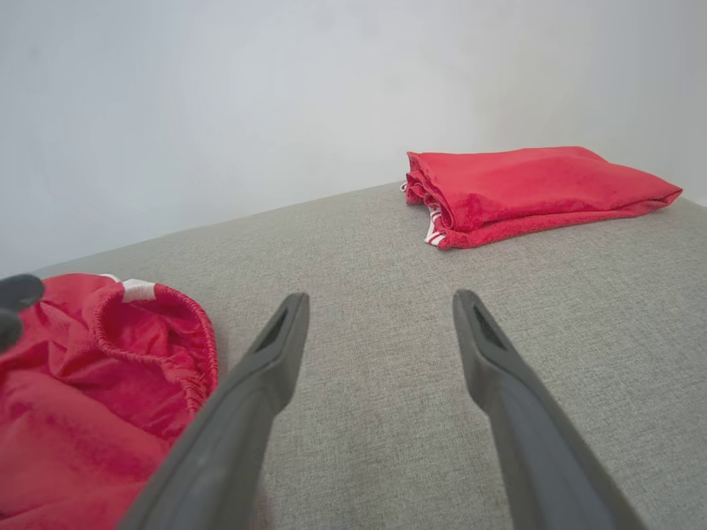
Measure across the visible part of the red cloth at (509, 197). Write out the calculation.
Actual size ≈ 24.4 cm
Edge pixels: (406, 201), (681, 191)
Size in pixels = √((681 − 406)² + (201 − 191)²) = 275 px
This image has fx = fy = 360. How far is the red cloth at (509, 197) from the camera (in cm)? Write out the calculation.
Depth = focal length × actual size ÷ size in pixels = 360 × 24.4 ÷ 275 = 31.9 cm
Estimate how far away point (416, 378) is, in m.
0.202
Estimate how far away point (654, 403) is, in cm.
17.4
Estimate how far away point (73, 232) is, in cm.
60.8
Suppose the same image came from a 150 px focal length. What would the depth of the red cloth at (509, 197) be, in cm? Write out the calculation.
Depth = focal length × actual size ÷ size in pixels = 150 × 24.4 ÷ 275 = 13.3 cm
